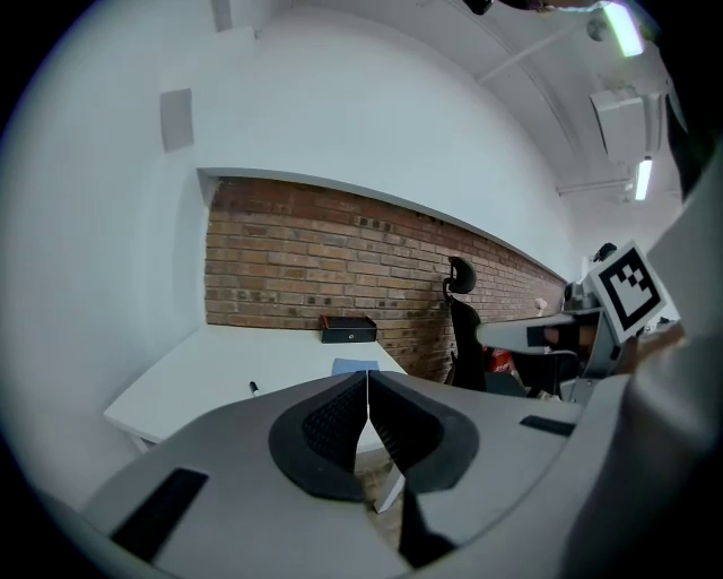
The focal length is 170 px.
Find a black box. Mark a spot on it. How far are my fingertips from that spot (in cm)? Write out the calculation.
Where the fingertips would meet: at (375, 365), depth ≈ 11.0 cm
Black box: at (347, 329), depth ≈ 70.7 cm
Ahead = object depth − fingertip depth = 70.7 − 11.0 = 59.7 cm
Right of the fingertips ≈ -7.9 cm
Down from the fingertips ≈ 12.8 cm
Total distance = √(ahead² + right² + down²) = √(59.7² + (-7.9)² + 12.8²) = 61.6 cm
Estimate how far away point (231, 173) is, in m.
0.52
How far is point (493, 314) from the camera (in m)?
1.29
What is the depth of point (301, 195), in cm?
71.1
